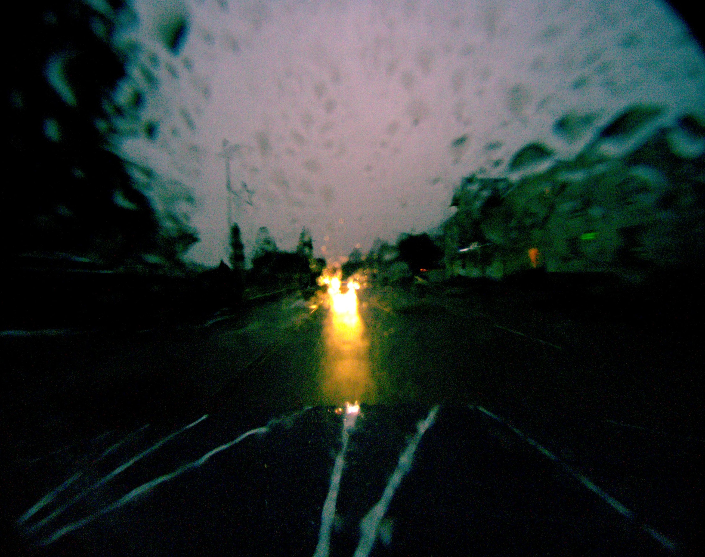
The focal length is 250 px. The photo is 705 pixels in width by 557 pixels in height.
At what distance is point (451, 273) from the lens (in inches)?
1260

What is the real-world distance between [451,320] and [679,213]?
13122mm

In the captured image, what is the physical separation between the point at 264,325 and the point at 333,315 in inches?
134

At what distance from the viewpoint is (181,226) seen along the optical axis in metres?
7.85

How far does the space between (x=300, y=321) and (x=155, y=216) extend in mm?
7602

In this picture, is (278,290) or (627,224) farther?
(278,290)

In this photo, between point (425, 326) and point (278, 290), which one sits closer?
point (425, 326)

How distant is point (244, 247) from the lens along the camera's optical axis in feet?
52.9

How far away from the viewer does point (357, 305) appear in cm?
1576

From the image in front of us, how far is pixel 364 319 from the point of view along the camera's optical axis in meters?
10.3

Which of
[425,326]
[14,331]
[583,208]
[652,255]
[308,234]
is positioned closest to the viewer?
[14,331]

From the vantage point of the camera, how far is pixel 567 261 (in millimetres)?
17864

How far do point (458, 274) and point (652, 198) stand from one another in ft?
67.2

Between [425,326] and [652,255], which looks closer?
[425,326]

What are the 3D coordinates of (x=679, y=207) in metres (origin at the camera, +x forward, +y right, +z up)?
(12.03, 15.82, 3.58)

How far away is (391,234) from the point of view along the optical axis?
34.3 ft

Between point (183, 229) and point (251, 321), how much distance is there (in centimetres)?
409

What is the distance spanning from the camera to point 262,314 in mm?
12148

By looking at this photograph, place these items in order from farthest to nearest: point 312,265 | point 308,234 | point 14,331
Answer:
point 308,234 → point 312,265 → point 14,331

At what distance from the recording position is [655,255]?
13.0 meters

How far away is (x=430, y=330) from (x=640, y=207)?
15407 mm

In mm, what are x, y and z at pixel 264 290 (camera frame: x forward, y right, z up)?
(17508, -6327, -663)

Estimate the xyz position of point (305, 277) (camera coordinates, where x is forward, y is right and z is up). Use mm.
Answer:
(43959, -8543, 779)
